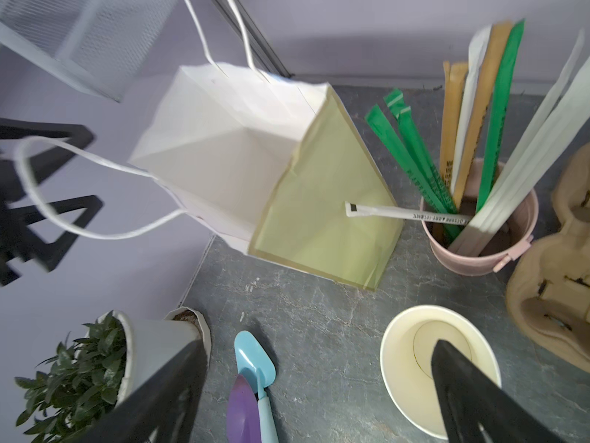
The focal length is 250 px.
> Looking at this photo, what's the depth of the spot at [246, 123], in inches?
12.7 in
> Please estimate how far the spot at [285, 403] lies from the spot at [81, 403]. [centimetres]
26.1 cm
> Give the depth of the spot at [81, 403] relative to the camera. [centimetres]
34.9 cm
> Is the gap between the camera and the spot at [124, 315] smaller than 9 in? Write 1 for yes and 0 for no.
0
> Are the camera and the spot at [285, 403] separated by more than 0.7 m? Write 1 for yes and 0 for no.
0
